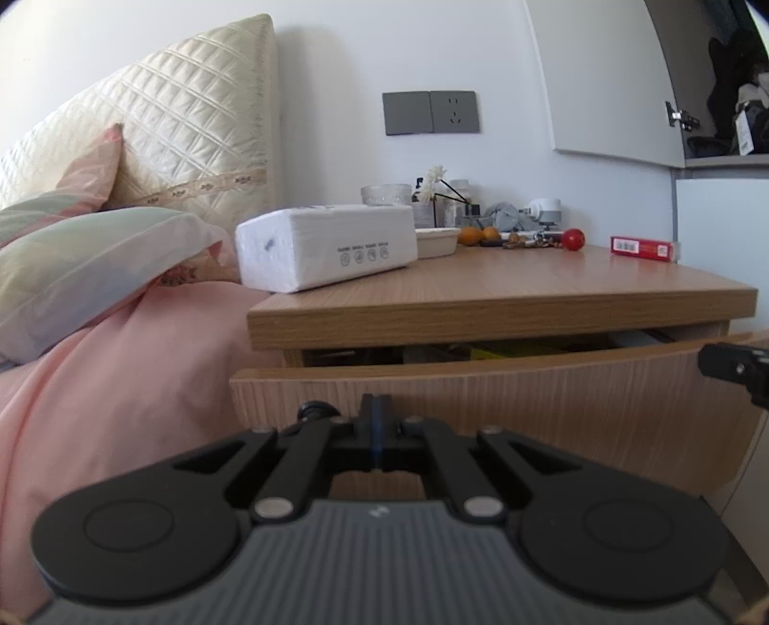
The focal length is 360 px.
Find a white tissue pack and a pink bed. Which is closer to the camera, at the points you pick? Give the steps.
White tissue pack: pixel (327, 248), depth ≈ 25.0 cm
Pink bed: pixel (96, 375), depth ≈ 18.7 cm
Comparison: 18.7 < 25.0
Closer to the camera: pink bed
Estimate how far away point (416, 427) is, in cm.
10.6
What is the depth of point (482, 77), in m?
0.541
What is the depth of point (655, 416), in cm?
15.1
